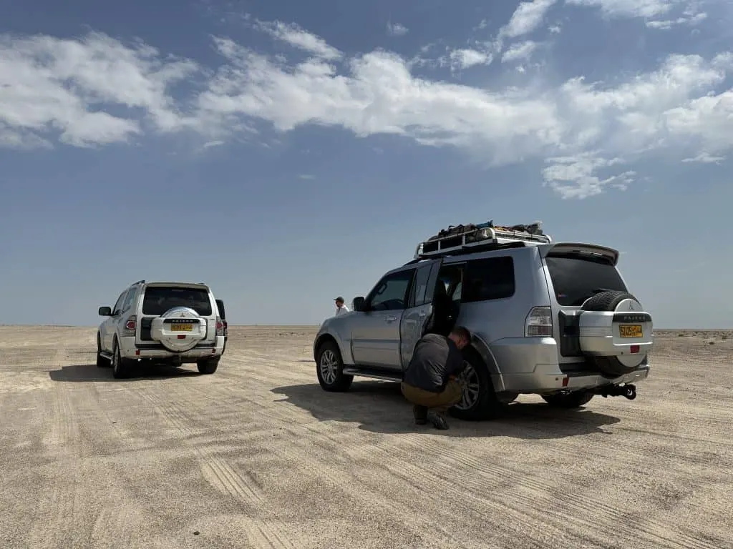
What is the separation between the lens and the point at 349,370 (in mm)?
9008

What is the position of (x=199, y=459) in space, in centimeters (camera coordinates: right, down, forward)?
(-153, 169, 522)

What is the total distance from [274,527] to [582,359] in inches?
160

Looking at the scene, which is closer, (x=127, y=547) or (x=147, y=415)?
(x=127, y=547)

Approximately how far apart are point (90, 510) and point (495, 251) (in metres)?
4.96

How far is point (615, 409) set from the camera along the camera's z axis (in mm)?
7762

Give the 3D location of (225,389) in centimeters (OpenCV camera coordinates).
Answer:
(-249, 204, 1006)

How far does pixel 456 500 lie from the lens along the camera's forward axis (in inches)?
159

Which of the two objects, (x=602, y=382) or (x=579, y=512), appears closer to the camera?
(x=579, y=512)

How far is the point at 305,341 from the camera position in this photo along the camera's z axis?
3127 cm

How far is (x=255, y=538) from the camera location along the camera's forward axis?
3.42m

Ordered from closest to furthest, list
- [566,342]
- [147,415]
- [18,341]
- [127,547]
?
1. [127,547]
2. [566,342]
3. [147,415]
4. [18,341]

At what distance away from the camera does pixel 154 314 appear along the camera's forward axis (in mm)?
12008

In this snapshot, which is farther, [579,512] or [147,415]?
[147,415]

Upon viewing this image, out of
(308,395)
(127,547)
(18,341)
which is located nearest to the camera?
(127,547)

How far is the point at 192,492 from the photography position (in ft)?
14.0

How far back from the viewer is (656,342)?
85.6ft

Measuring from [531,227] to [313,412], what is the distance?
4039 millimetres

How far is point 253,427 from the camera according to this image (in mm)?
6586

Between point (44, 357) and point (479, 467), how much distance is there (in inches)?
725

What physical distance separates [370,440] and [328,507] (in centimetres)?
199

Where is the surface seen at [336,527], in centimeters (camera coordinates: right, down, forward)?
(-19, 159, 359)

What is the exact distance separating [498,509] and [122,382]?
387 inches
